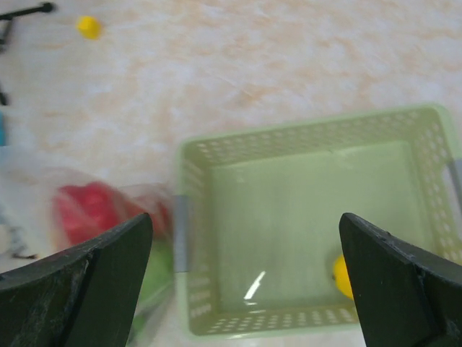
Where does the basket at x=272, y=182 sit laterally compared with the fingertips in meters? A rough figure will do. From here, 0.03 m to the right.
how far is the basket in front of gripper along the direction its pointing
(in meters) A rough figure will do. Still 0.18 m.
